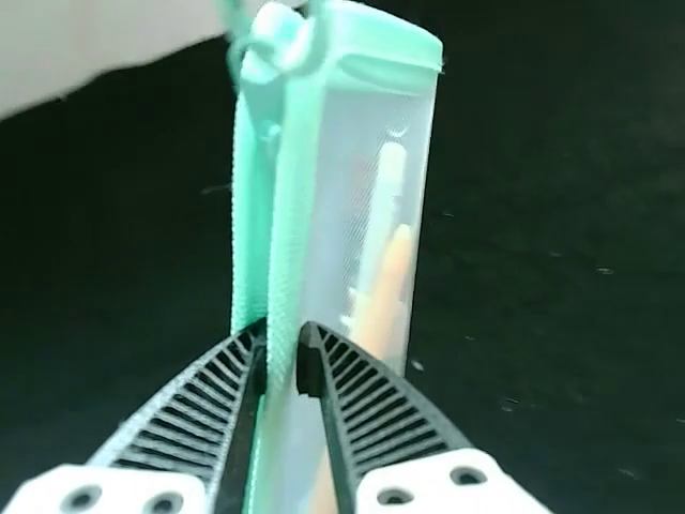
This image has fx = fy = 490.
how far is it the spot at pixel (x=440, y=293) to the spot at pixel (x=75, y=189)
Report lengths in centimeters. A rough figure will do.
30
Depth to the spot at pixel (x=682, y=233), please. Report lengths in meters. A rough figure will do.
0.24
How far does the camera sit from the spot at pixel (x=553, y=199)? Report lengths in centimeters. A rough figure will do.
27
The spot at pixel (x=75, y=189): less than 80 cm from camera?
Yes.
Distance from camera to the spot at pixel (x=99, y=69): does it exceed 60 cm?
No.
